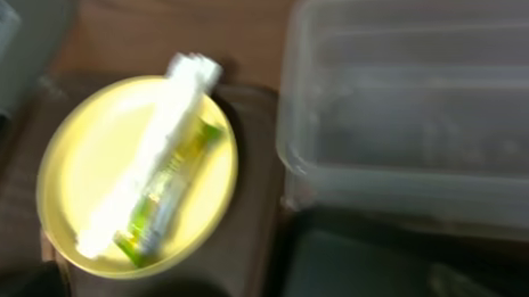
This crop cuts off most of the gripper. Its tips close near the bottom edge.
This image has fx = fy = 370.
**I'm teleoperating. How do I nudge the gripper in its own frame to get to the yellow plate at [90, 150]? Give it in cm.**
left by 15.0 centimeters, down by 7.2 centimeters and forward by 26.3 centimeters

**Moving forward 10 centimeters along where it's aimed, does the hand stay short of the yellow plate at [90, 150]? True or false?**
true

